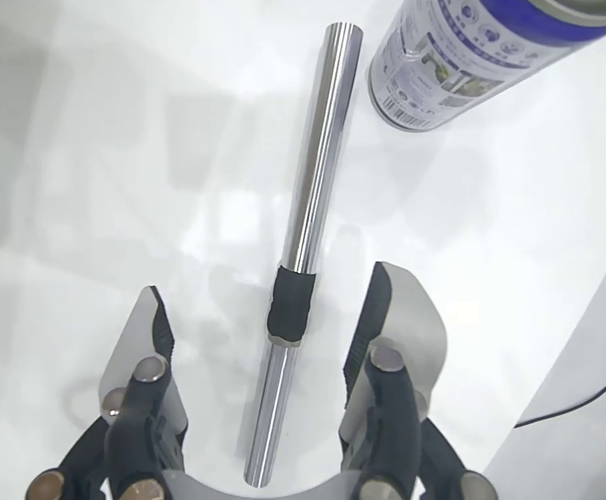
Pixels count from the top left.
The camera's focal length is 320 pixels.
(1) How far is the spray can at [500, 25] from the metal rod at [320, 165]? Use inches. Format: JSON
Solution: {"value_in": 3.2}
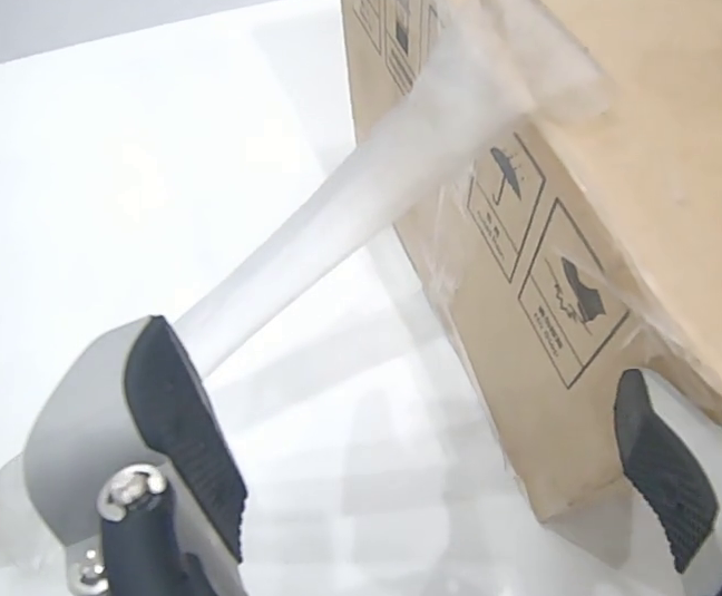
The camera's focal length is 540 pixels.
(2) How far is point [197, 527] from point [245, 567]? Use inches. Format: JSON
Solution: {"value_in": 6.3}
